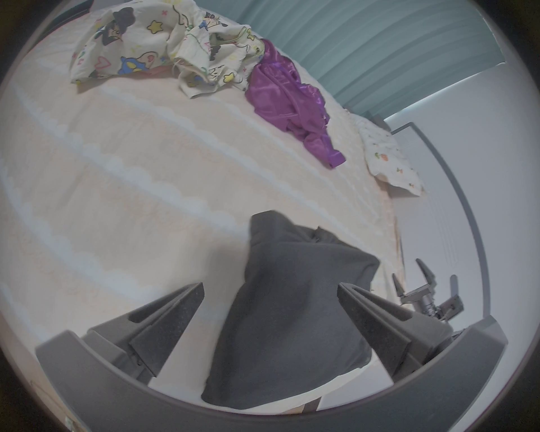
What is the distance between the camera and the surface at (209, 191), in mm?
130 mm
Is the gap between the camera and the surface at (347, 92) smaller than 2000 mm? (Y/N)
Y
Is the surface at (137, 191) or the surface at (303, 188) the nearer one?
the surface at (137, 191)
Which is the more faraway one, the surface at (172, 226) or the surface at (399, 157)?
the surface at (399, 157)
